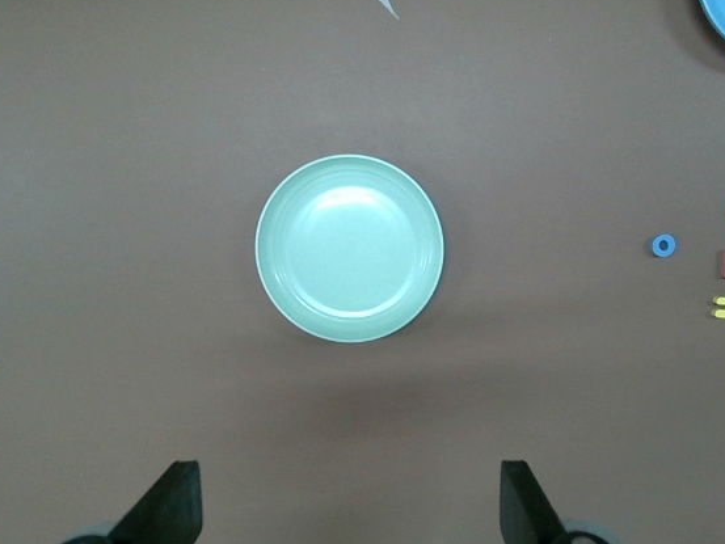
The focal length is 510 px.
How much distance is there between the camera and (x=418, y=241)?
1.783ft

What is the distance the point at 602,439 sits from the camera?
0.572m

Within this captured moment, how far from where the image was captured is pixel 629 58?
52.0 centimetres

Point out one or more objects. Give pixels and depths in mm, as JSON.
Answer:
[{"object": "green plate", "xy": [349, 249], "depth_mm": 553}]

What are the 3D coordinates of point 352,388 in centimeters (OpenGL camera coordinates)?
(-1.2, -13.3, -58.0)

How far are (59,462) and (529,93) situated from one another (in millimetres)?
682

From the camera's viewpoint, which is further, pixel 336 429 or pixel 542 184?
pixel 336 429

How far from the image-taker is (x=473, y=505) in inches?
23.24

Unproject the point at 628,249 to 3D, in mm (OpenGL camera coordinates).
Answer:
(293, 24, -544)

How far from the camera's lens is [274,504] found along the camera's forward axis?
60.3 centimetres

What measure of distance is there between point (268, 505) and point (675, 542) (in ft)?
1.609

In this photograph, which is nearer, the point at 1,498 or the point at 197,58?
the point at 197,58

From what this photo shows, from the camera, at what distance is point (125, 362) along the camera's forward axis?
1.938ft

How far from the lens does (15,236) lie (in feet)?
1.898

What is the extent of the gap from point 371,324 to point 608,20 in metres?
0.404

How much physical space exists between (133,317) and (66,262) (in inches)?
3.75

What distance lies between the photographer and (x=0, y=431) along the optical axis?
0.609 metres
